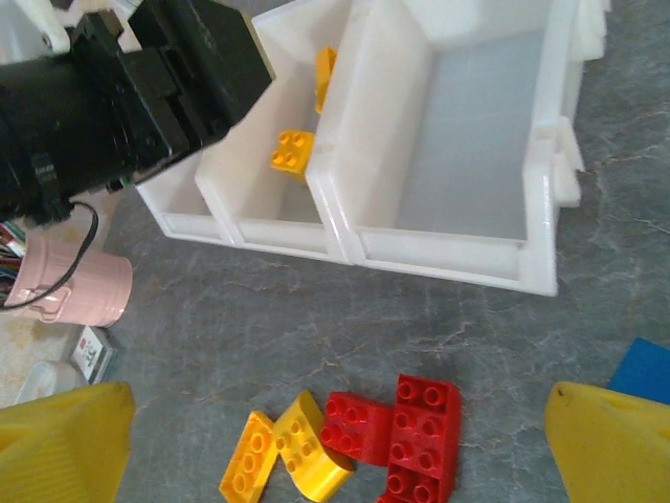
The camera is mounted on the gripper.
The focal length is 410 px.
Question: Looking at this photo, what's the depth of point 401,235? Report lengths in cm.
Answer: It's roughly 22.8 cm from the lens.

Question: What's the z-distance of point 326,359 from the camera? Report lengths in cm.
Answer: About 29.2 cm.

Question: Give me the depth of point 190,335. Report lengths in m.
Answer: About 0.398 m.

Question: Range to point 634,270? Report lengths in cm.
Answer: Looks like 19.6 cm.

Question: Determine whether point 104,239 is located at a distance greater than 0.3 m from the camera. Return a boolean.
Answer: True

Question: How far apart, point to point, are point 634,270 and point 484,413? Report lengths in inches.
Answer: Straight line: 4.1 in.

